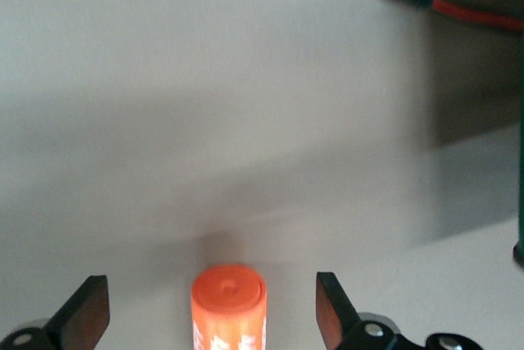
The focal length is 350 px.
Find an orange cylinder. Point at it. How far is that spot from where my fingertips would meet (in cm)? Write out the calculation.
Where the fingertips would meet: pixel (214, 281), depth ≈ 16.4 cm
Orange cylinder: pixel (228, 318), depth ≈ 19.9 cm
Forward = object depth - fingertip depth = 19.9 - 16.4 = 3.5 cm
Right of the fingertips ≈ 0.6 cm
Down from the fingertips ≈ 3.4 cm
Distance = √(forward² + right² + down²) = √(3.5² + 0.6² + 3.4²) = 4.9 cm
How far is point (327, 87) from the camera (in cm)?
20.2
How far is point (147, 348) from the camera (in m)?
0.247
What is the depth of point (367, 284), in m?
0.252
